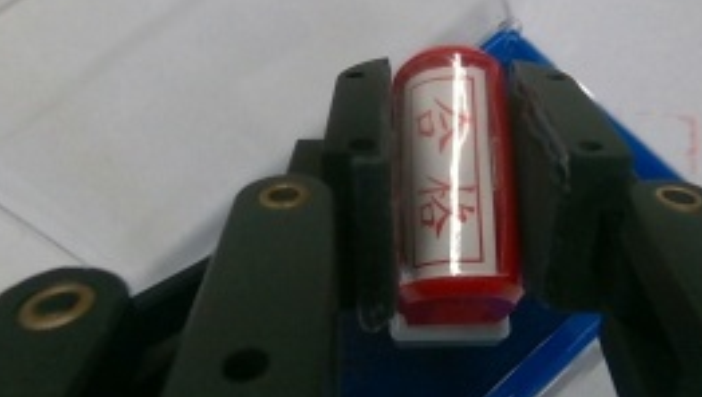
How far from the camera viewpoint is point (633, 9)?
0.186 metres

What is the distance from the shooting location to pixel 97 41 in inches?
8.72

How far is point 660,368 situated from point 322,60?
157 mm

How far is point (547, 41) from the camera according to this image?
18.8 cm

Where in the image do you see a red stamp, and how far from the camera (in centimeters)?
(454, 178), 10.1 centimeters

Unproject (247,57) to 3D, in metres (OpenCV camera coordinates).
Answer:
(-0.036, -0.050, 0.207)

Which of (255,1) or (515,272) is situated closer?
(515,272)

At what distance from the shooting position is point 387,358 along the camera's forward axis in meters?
0.152

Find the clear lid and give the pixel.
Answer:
[175,71]

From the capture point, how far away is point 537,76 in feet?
0.341

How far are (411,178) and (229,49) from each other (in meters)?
0.129

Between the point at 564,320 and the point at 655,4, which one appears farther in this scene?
the point at 655,4

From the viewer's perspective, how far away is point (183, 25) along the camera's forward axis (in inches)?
8.55

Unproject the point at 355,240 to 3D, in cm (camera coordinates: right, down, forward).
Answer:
(0.1, 0.6, 8.9)

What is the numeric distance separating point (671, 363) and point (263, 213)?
0.177 ft

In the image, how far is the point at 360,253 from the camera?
0.089 meters

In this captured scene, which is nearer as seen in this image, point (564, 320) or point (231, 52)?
point (564, 320)

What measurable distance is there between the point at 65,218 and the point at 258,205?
0.144 metres

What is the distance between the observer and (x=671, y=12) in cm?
18.3
